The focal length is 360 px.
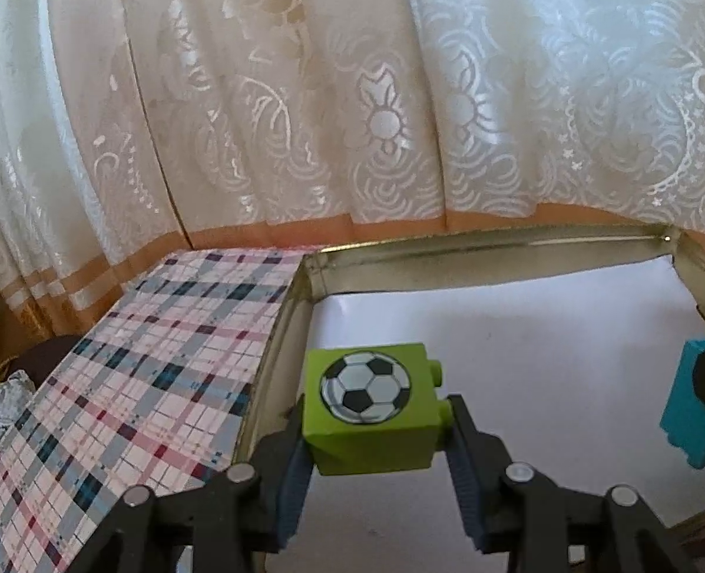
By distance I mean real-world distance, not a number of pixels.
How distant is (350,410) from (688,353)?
0.405ft

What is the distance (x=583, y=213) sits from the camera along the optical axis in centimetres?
26.5

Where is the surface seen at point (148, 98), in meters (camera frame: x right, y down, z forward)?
(-0.225, -0.208, 0.307)

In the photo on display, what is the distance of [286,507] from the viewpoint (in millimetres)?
71

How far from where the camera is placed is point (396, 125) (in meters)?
0.261

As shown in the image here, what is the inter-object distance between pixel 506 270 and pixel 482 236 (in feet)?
0.102

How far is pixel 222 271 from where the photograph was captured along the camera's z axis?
1.188ft

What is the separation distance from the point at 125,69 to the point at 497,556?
506mm

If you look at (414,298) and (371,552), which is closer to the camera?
(371,552)

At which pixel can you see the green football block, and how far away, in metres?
[369, 412], 0.095 metres

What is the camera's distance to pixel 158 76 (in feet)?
0.949

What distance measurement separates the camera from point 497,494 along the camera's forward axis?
0.219ft

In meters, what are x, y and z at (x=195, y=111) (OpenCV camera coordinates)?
(-0.159, -0.176, 0.306)

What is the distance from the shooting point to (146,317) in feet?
1.045

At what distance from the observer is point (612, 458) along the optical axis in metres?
0.119

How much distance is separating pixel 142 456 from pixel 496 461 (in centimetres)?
20.6

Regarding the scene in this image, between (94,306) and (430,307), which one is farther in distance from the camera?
(94,306)

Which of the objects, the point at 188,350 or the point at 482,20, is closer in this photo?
the point at 482,20
